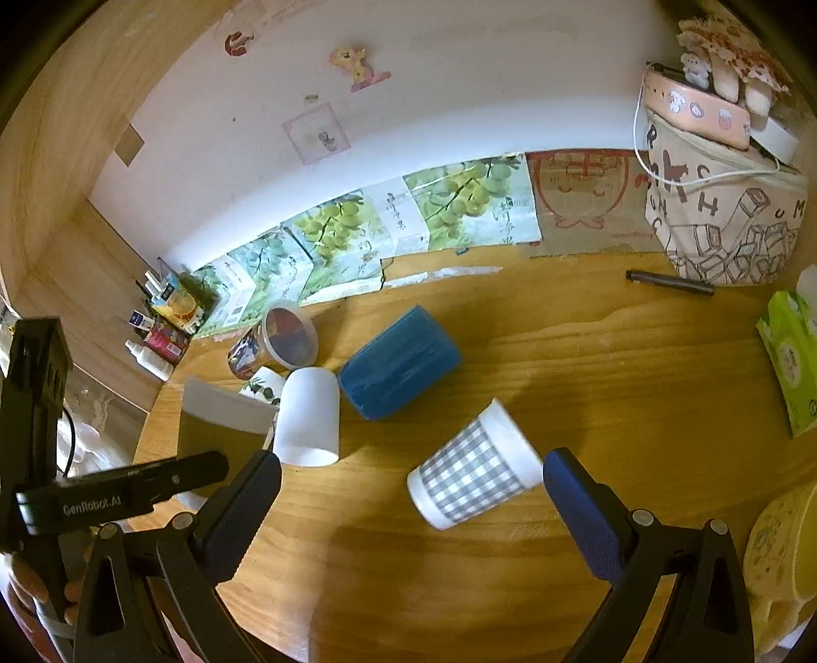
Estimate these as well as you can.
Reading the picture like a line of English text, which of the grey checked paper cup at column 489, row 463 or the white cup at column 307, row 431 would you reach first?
the white cup
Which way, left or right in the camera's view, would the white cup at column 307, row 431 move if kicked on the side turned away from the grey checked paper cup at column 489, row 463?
right
